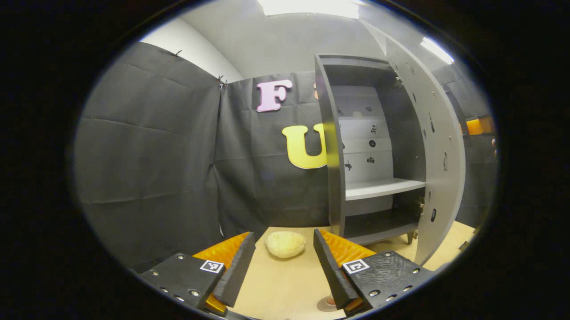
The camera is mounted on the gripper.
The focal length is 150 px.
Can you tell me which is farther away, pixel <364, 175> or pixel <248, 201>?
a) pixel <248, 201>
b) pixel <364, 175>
a

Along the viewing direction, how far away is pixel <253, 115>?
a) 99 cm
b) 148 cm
a

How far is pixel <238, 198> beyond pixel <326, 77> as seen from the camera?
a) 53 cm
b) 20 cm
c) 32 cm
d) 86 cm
a

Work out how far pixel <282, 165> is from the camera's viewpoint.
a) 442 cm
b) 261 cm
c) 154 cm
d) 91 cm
d

